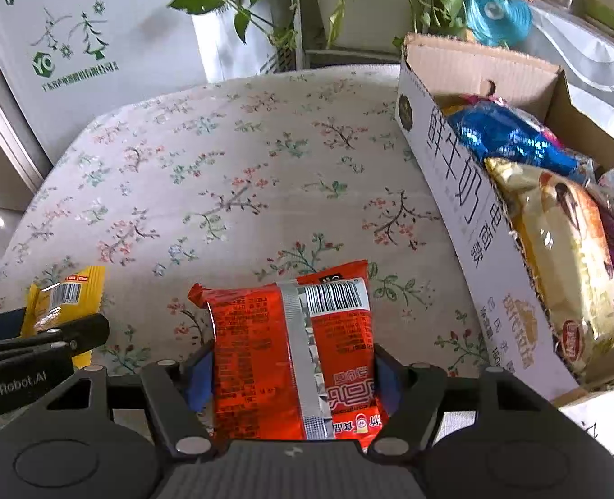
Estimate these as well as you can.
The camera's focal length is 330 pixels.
> distance from camera to the spot at column 289, row 39? In mm, please. Just the number.
344
> distance from camera to the spot at column 442, row 168? In mm, please. Just the number.
206
> distance from camera to the spot at column 370, row 191? In mm, please. Just the number.
242
> distance from camera to the spot at column 383, row 187? In mm, please. Just the number.
245
